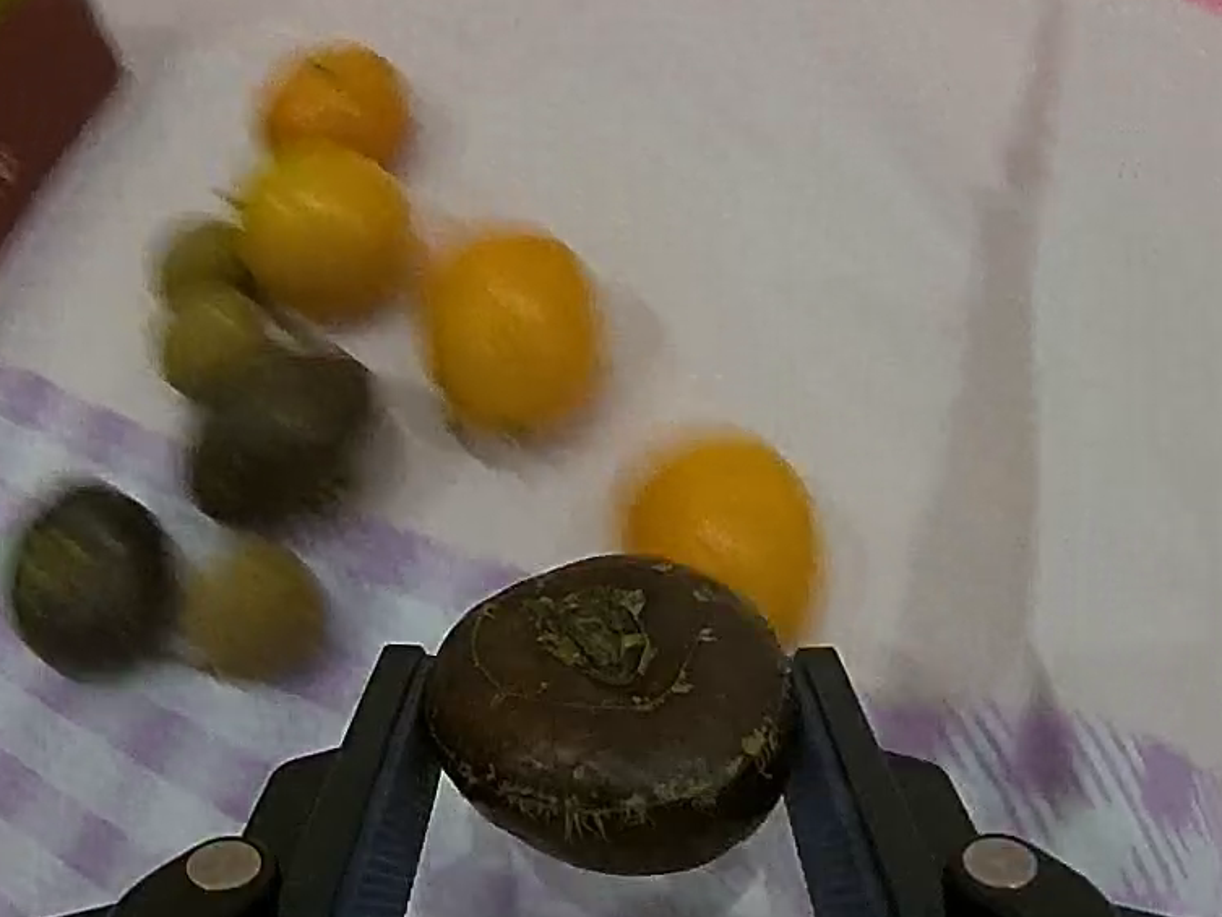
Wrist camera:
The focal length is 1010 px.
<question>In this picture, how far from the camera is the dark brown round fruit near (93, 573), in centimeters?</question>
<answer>Around 17 centimeters</answer>
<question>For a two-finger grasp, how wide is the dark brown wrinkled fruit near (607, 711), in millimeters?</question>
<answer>Around 39 millimeters</answer>
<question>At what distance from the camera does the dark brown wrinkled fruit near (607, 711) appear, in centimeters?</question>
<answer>Around 10 centimeters</answer>
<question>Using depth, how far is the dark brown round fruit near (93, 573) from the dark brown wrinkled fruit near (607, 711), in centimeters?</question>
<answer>Around 12 centimeters</answer>
